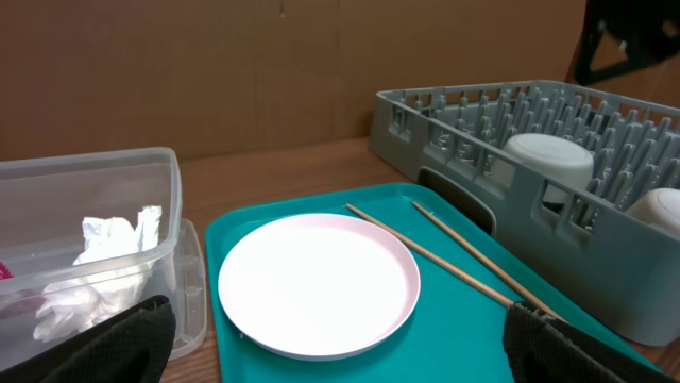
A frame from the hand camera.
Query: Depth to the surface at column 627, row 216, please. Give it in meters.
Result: 0.286 m
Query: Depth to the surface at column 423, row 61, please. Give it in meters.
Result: 0.685 m
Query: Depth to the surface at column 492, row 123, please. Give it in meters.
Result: 0.707 m
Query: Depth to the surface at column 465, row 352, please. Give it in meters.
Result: 0.279 m
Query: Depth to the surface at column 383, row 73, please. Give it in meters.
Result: 0.660 m
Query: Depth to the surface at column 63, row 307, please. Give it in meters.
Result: 0.241 m
